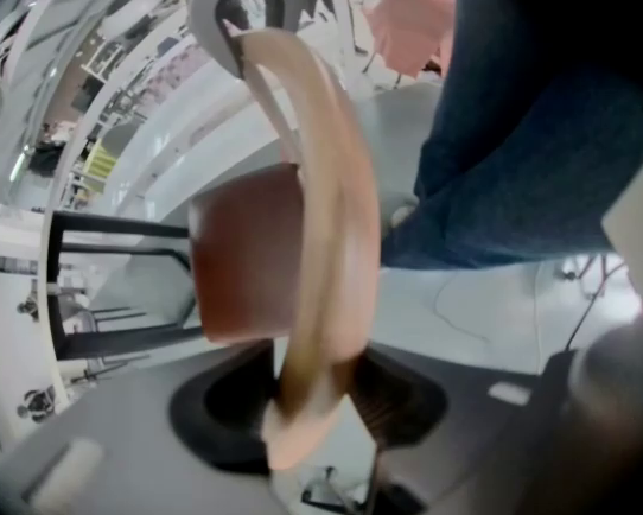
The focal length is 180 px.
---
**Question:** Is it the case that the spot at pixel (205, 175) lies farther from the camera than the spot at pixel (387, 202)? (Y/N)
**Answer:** Y

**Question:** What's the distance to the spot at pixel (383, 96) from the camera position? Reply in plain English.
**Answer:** The distance from the camera to the spot at pixel (383, 96) is 31.9 inches.

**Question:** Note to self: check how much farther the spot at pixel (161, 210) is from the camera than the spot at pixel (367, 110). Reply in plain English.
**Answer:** The depth of the spot at pixel (161, 210) exceeds that of the spot at pixel (367, 110) by 9.6 inches.

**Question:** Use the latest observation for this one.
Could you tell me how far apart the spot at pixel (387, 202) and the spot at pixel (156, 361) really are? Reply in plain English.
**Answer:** The segment joining the spot at pixel (387, 202) and the spot at pixel (156, 361) has a length of 74.3 inches.

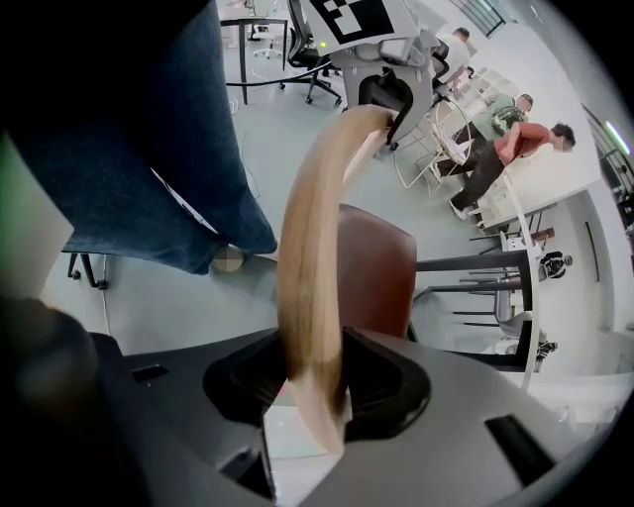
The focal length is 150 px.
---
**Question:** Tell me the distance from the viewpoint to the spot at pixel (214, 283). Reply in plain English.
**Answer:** From the lens, the spot at pixel (214, 283) is about 25.8 inches away.

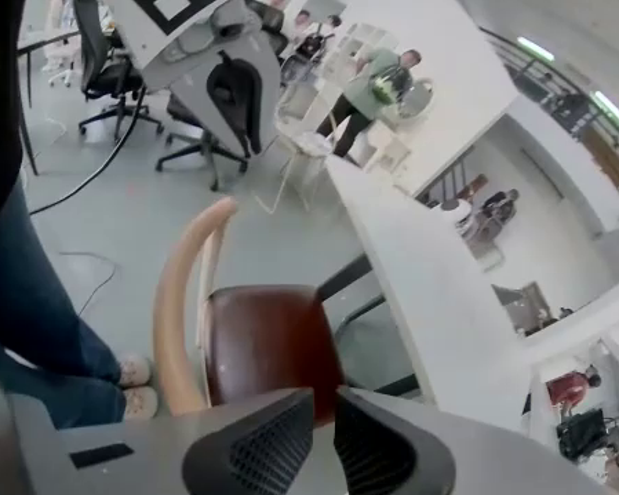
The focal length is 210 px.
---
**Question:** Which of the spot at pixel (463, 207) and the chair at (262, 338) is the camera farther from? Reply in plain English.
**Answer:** In this photo, of the spot at pixel (463, 207) and the chair at (262, 338), the more distant one is the spot at pixel (463, 207).

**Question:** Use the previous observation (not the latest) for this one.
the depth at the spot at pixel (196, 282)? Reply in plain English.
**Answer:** The camera sees the spot at pixel (196, 282) at a depth of 24.6 inches.

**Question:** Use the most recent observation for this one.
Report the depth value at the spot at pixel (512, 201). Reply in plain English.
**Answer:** The spot at pixel (512, 201) appears at a camera distance of 98.8 inches.

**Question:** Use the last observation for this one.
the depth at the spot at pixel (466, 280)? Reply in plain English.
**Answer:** The estimated depth of the spot at pixel (466, 280) from the camera is 18.6 inches.

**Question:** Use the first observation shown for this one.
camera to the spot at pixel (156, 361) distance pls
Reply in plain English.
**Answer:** Judging by eye, the spot at pixel (156, 361) is 36.8 inches from the camera.

